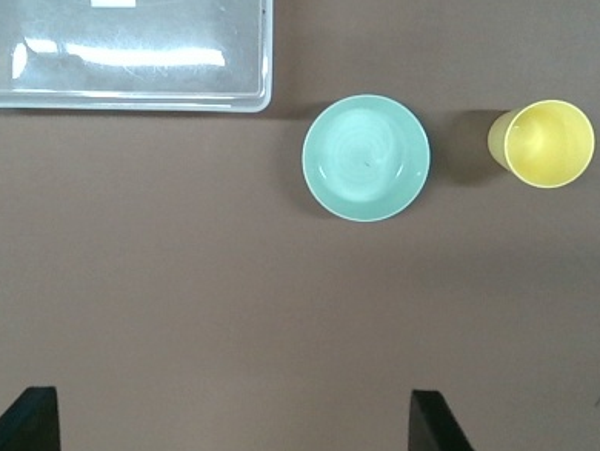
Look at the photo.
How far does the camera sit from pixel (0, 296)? Approximately 63.8 cm
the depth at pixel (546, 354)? Approximately 64.9 cm
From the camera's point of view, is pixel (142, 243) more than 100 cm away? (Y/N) N
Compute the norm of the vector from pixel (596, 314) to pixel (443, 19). Approximately 34.5 cm
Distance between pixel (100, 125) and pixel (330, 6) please Approximately 26.1 cm
